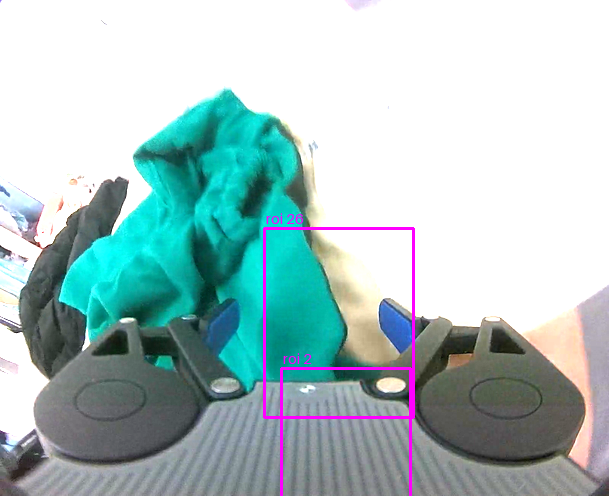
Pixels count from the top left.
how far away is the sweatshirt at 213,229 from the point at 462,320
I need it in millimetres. 202 mm
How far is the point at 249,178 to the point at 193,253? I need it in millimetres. 85 mm
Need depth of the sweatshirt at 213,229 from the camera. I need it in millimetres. 232 mm
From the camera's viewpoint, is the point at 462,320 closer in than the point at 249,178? Yep
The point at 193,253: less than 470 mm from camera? Yep
